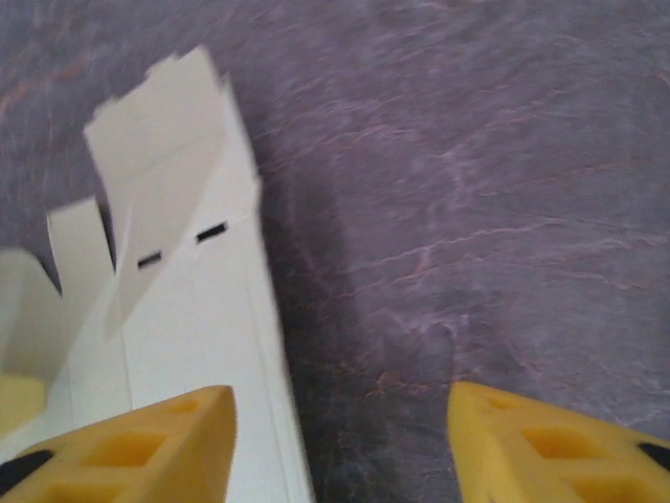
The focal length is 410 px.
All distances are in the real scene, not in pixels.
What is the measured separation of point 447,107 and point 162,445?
0.172m

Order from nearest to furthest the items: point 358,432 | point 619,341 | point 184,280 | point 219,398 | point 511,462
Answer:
point 511,462, point 219,398, point 619,341, point 358,432, point 184,280

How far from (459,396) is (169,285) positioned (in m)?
0.167

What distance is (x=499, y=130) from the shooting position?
0.583ft

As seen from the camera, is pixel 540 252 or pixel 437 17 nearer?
pixel 540 252

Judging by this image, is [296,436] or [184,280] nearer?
[296,436]

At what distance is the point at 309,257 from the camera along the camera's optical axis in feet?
0.638

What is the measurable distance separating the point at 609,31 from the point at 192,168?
19.8 centimetres

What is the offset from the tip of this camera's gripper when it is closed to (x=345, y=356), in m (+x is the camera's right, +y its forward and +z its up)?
(0.003, 0.089, -0.013)

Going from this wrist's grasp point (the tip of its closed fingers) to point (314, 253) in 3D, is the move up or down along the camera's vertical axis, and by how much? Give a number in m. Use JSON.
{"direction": "up", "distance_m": 0.033}

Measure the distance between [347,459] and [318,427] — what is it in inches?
0.71

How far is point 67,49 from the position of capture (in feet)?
0.858

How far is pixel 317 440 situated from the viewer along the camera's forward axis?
0.593 ft

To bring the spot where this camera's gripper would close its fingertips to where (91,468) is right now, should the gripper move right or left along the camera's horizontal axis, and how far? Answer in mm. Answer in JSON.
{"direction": "left", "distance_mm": 37}

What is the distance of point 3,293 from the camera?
247 mm

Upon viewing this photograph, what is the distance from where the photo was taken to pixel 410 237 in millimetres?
182

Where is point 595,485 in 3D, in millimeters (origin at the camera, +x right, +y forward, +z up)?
(37, 59, -35)

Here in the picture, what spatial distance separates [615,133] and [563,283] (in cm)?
6.5

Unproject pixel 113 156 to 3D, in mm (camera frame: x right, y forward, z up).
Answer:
(-126, 227, 51)

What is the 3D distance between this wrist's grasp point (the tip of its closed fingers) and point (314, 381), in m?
0.096

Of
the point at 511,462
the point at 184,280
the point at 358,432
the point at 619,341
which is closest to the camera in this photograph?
the point at 511,462

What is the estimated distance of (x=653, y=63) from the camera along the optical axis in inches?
6.48

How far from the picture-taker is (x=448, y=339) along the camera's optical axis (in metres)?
0.172

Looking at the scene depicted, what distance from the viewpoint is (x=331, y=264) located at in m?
0.191

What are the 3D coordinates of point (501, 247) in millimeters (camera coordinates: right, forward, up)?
(68, 171, 0)

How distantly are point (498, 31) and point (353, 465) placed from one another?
0.666 feet

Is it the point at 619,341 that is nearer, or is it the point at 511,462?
the point at 511,462
